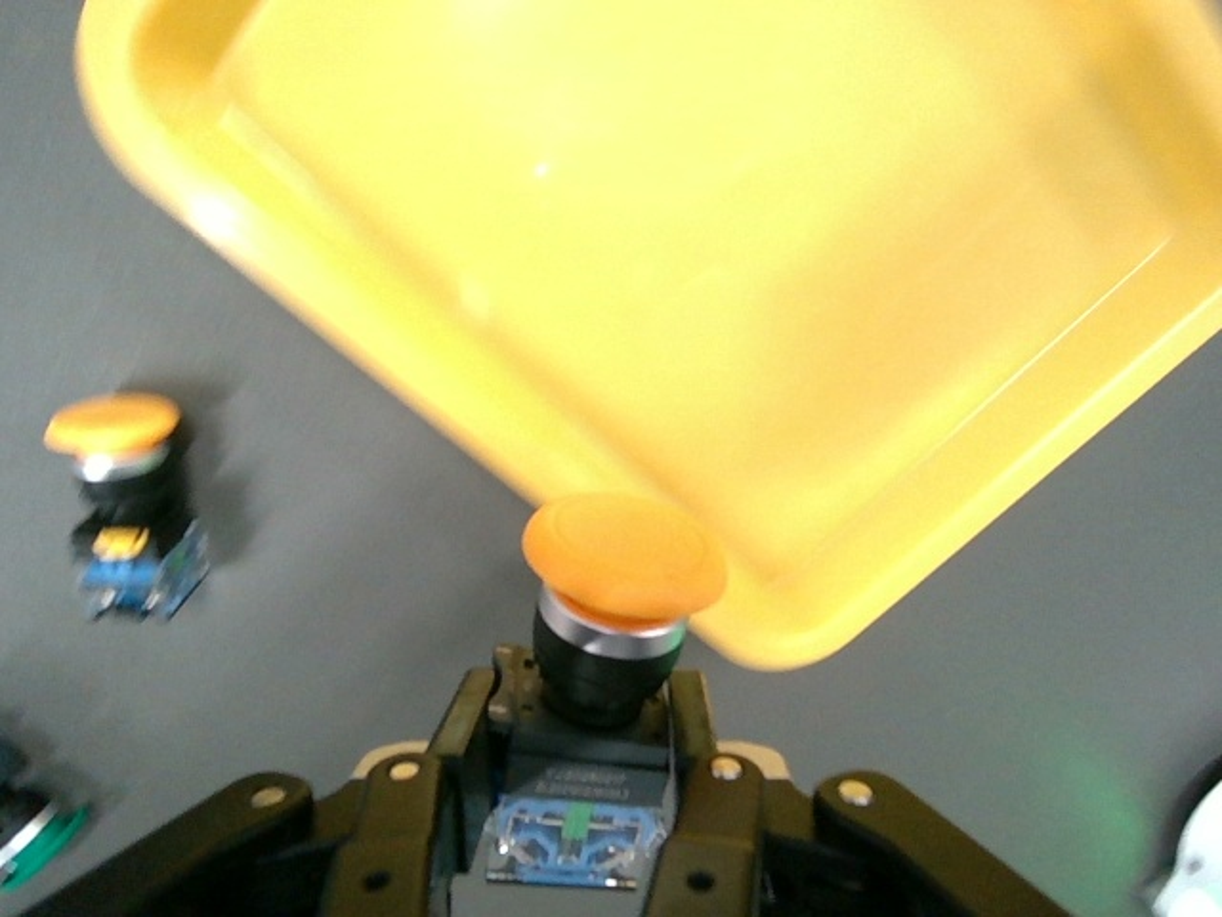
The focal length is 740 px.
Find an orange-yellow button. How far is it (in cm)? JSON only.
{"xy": [631, 562], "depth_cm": 13.6}
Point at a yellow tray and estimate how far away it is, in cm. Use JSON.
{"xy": [808, 272], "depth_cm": 27.6}
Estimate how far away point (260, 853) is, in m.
0.101
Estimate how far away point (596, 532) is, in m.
0.142
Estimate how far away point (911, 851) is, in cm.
9.4
